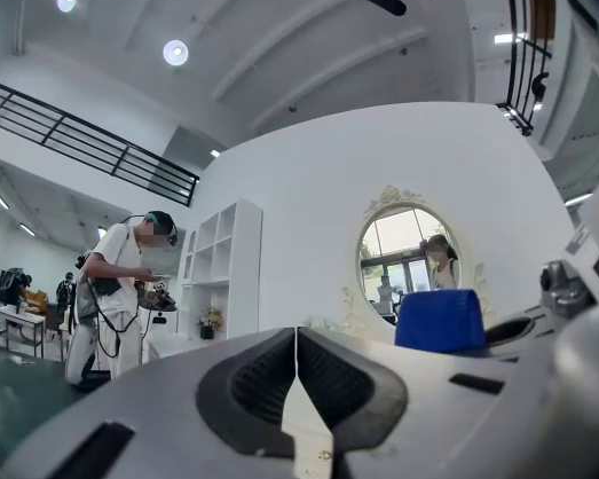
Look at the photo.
1. Could you tell me how far apart point (316, 87) and point (244, 105) really are? Reply in plain English.
A straight line from point (316, 87) to point (244, 105) would be 2.00 m long.
2. Looking at this photo, what's the depth of point (151, 319)? Reply in plain English.
Point (151, 319) appears at a camera distance of 1.51 m.
3. distance camera point (244, 105)
Reply in plain English.
Seen from the camera, point (244, 105) lies at a depth of 3.93 m.
